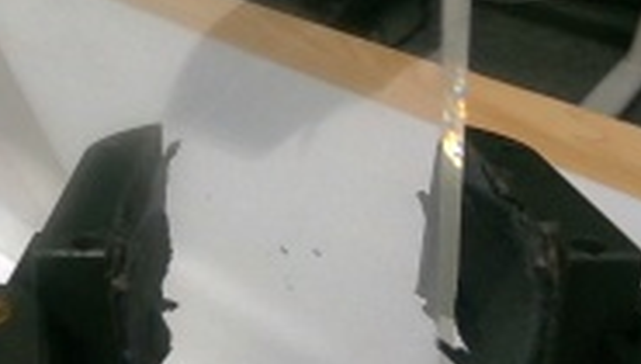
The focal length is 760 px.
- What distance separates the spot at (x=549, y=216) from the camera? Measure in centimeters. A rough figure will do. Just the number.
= 8
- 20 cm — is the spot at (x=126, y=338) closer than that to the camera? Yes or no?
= yes
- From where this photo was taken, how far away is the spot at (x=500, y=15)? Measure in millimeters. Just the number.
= 1903
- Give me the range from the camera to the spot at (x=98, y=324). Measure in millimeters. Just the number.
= 74
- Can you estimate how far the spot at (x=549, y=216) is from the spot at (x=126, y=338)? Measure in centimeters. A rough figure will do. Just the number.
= 5
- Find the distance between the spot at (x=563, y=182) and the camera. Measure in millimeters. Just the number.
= 92
